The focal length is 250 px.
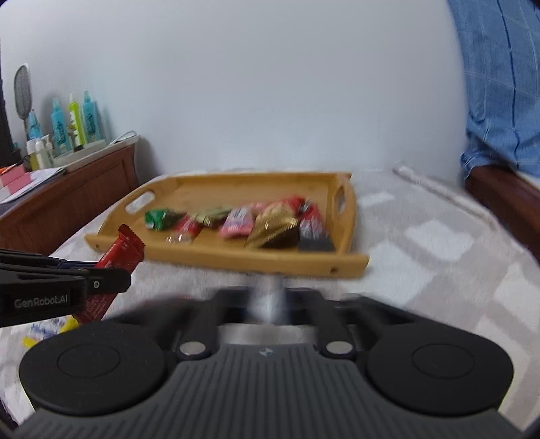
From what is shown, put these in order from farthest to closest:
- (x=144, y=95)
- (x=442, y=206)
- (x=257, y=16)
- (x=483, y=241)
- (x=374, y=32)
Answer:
(x=144, y=95)
(x=257, y=16)
(x=374, y=32)
(x=442, y=206)
(x=483, y=241)

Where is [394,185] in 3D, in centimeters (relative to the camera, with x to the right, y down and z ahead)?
(25.3, -5.9, 45.4)

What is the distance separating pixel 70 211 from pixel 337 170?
68.0cm

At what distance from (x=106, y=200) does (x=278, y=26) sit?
629 mm

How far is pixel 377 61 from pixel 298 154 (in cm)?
32.7

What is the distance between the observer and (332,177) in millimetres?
434

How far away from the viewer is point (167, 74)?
60.6cm

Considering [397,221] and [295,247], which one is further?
[397,221]

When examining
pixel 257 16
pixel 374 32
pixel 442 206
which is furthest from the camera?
pixel 257 16

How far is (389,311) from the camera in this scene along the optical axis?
7.4 centimetres

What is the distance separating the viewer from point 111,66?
613 millimetres

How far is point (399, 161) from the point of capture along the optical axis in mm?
592

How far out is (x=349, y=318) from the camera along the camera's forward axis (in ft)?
0.246

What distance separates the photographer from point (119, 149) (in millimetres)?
615

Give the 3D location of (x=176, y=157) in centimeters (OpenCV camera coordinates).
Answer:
(-27.8, -17.7, 72.6)

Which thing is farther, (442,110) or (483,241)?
(442,110)

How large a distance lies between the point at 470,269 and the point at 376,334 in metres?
0.251

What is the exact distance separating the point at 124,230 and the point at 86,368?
168 mm

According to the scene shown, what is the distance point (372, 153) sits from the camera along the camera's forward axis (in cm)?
60.2

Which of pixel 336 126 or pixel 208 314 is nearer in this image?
pixel 208 314

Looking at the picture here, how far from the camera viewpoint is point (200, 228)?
330mm

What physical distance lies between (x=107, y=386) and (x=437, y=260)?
302 mm

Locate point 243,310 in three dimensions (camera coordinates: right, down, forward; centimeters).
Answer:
(-0.9, 3.5, 8.7)
